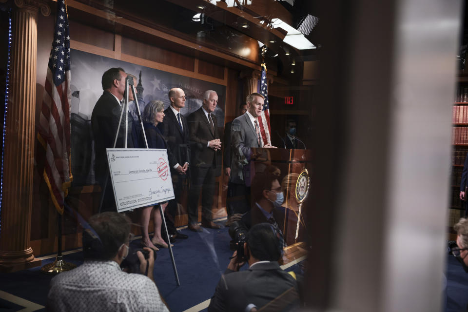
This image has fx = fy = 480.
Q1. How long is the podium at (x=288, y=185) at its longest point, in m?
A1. My estimate is 1.17 m.

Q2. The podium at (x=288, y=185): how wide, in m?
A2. Best guess: 0.62 m.

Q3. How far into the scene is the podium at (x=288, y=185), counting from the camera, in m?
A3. Estimated at 5.04 m.

